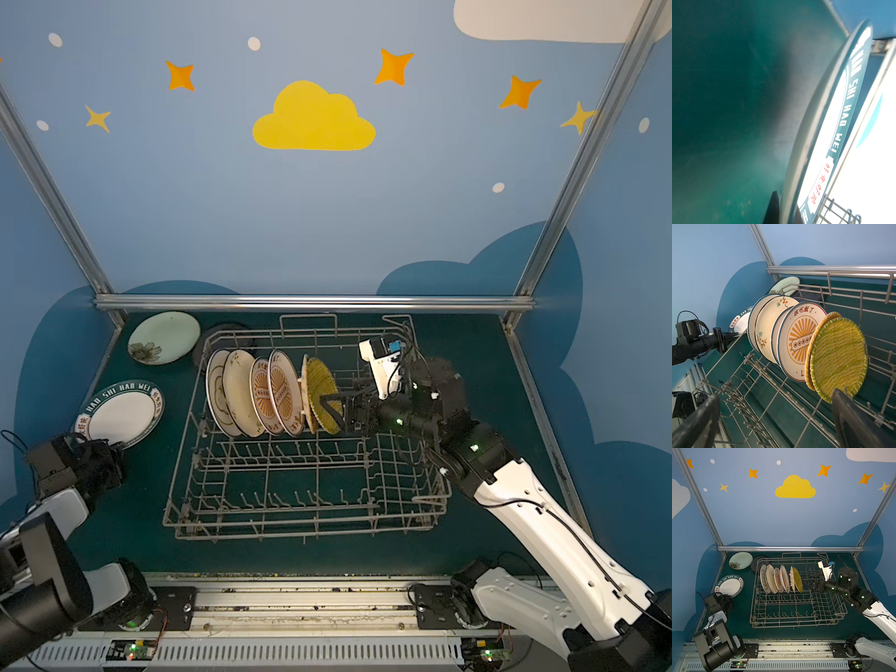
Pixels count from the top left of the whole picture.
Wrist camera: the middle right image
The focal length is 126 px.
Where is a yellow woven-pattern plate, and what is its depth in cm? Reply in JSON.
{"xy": [838, 356], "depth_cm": 29.3}
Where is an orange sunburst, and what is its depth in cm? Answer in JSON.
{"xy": [800, 344], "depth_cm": 33.4}
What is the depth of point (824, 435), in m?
0.299
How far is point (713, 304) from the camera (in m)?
0.684
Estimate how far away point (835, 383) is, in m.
0.282
